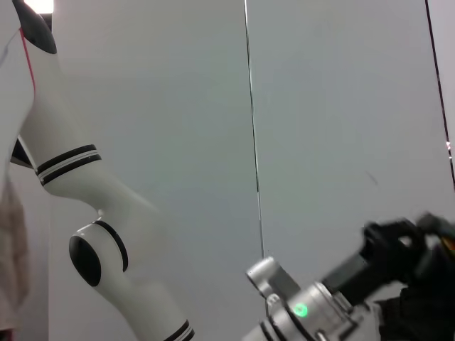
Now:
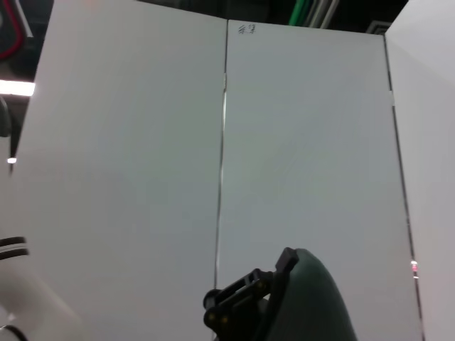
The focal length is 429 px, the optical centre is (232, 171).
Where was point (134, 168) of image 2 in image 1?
[164, 74]
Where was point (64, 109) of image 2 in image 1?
[85, 20]
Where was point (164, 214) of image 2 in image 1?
[200, 116]
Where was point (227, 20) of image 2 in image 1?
out of view
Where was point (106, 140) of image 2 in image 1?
[132, 48]
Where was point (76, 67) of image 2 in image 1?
out of view
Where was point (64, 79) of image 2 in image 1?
out of view
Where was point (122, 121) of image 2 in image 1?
[144, 26]
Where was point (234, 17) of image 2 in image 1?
out of view
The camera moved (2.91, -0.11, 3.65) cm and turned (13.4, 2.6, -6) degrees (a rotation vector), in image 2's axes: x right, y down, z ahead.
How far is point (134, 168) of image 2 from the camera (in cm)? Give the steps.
Match in image 1: (164, 74)
Lens distortion: small
Without the rotation = (164, 74) rotated by (-13.4, -2.6, 6) degrees = (151, 168)
Parallax in x = 151 − 134 = 17 px
Pixels from centre = 151 − 232 = -81 px
Depth = (focal length × move right − pixels from centre × move ahead) ÷ parallax = (429 × 2.91 − (-81) × 3.65) ÷ 17 = (1248.39 − (-295.65)) ÷ 17 = 1544.04 ÷ 17 = 90.8 cm
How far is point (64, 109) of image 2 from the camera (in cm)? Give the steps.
Match in image 1: (85, 20)
Lens distortion: small
Without the rotation = (85, 20) rotated by (-13.4, -2.6, 6) degrees = (83, 110)
Parallax in x = 83 − 64 = 19 px
Pixels from centre = 83 − 232 = -149 px
Depth = (focal length × move right − pixels from centre × move ahead) ÷ parallax = (429 × 2.91 − (-149) × 3.65) ÷ 19 = (1248.39 − (-543.85)) ÷ 19 = 1792.24 ÷ 19 = 94.3 cm
